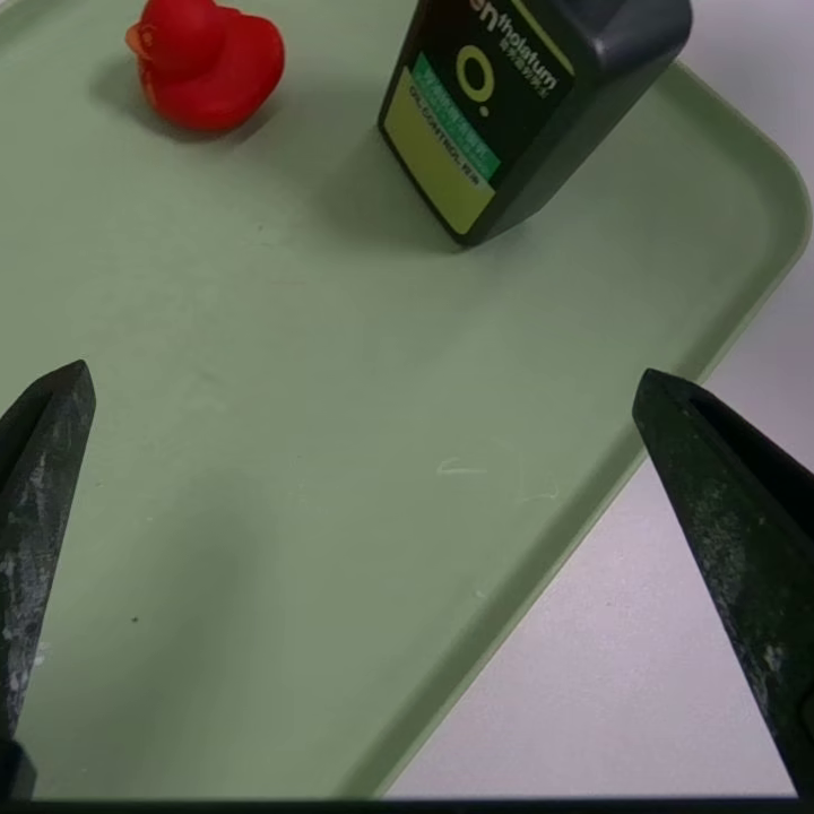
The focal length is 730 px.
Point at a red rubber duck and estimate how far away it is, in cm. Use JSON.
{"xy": [208, 49], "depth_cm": 23.3}
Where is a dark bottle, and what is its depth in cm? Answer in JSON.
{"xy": [525, 71], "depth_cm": 19.1}
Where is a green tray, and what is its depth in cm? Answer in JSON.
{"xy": [364, 453], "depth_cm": 24.3}
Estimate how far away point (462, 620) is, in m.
0.235
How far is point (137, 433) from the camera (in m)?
0.234
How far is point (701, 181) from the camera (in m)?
0.287
